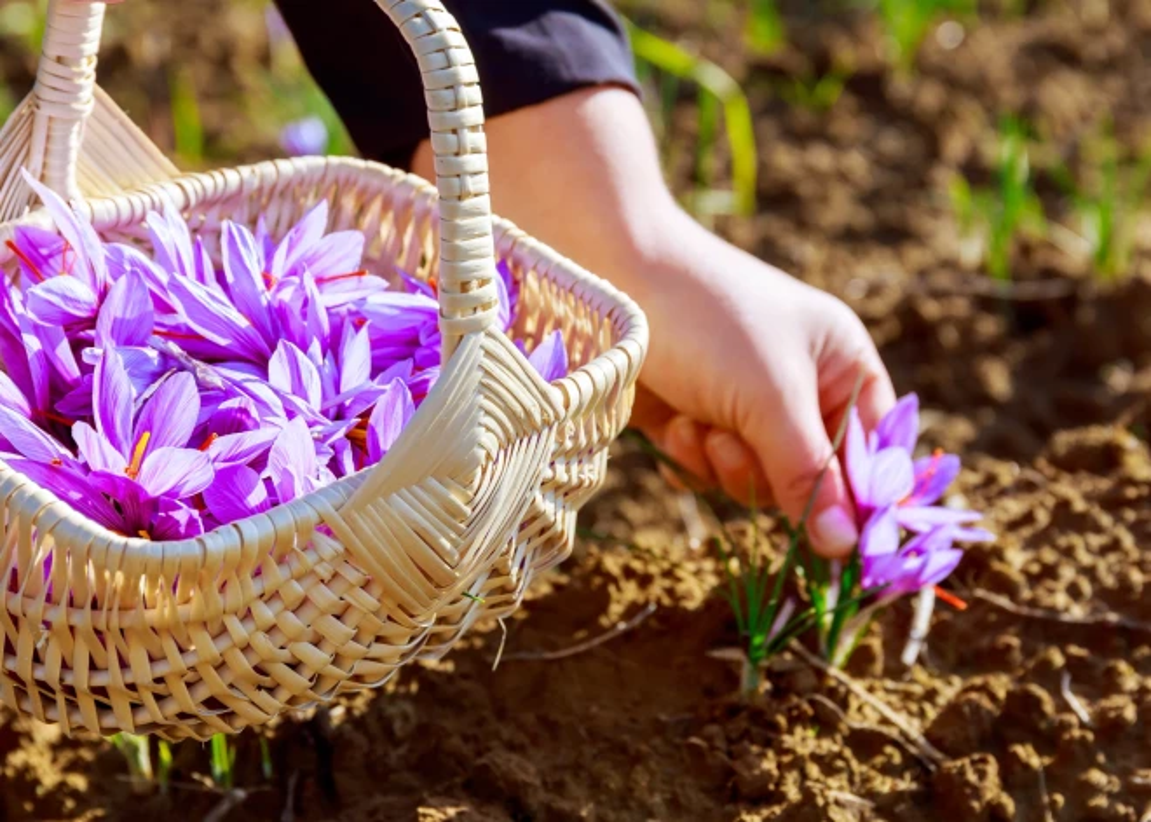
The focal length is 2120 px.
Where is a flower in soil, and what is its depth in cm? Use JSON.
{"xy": [888, 527], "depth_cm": 64.5}
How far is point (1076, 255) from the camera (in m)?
0.922
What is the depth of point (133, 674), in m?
0.519
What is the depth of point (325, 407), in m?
0.561
